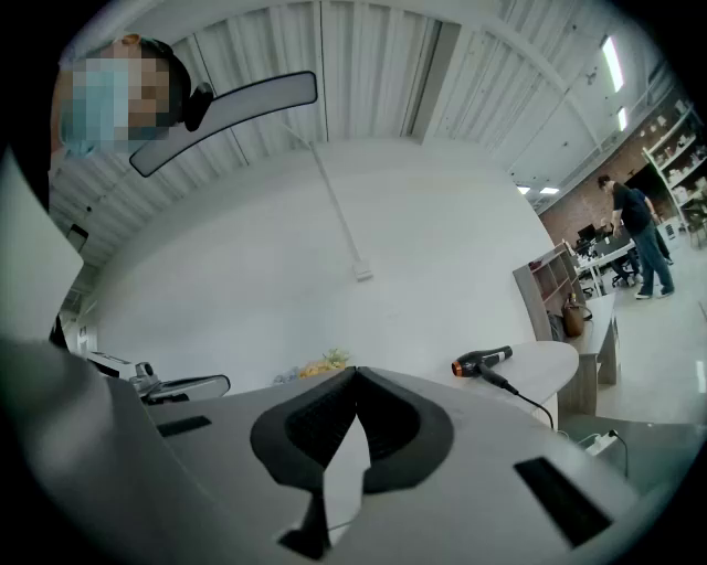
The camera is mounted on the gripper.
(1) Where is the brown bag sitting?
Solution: The brown bag is on a light-coloured desk, next to a wooden shelf unit.
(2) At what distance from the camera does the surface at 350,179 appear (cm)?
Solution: 110.0 cm
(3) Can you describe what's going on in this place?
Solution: This is a wide, fisheye view of a bright indoor workspace with white walls and a ribbed white ceiling, with a dark gripper in the foreground. A hair dryer lies on a pale table to the right, and someone in dark clothes stands near desks in the background. Another person, whose face is pixelated, is close to the camera at the upper left.
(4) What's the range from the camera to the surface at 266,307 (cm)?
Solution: 79.9 cm
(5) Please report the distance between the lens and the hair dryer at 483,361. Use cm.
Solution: 46.6 cm
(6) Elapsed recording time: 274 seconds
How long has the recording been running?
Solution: The recording has been running for 274 seconds.
